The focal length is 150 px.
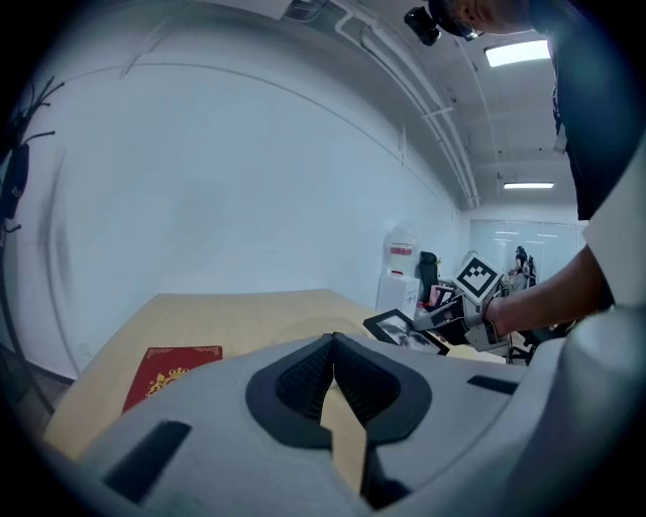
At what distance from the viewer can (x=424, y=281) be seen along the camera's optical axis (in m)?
1.793

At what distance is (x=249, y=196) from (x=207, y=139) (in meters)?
0.392

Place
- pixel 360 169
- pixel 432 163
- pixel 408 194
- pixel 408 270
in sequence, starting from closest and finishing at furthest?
pixel 360 169 → pixel 408 270 → pixel 408 194 → pixel 432 163

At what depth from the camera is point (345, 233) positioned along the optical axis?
3.647 ft

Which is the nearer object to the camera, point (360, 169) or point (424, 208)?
point (360, 169)

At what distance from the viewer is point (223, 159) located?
0.611 m

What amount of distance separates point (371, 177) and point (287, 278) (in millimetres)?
1098

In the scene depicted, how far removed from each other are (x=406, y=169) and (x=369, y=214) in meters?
0.942

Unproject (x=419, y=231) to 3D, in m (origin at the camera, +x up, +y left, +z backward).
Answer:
(0.352, -1.207, -1.787)

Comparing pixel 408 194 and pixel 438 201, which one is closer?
pixel 408 194

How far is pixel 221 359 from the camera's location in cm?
23.0

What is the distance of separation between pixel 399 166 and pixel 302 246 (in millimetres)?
1456

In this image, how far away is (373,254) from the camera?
1.321 metres

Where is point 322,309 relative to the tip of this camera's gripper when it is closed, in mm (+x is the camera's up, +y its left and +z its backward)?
(-179, 25, -565)

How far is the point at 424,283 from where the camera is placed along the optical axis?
1.792 meters

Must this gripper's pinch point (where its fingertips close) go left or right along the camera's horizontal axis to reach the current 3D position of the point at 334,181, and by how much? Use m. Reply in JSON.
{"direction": "right", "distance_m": 0.050}

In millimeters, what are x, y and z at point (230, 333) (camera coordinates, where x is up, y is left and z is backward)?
(-226, 287, -387)

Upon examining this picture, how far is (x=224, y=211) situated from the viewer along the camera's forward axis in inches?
25.99

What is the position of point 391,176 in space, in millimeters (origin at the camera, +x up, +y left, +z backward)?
(842, -659, -1374)

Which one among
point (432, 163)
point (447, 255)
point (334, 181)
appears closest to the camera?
point (334, 181)

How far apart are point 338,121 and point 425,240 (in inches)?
71.51

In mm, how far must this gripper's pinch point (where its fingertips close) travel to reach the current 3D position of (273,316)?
515

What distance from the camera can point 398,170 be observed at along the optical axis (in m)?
1.439

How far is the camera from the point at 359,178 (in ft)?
3.739

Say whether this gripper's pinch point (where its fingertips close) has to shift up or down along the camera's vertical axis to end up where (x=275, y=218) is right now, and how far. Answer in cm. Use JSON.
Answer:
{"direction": "up", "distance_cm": 27.9}

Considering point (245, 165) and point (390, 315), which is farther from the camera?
point (245, 165)

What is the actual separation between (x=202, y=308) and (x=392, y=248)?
55.95 inches
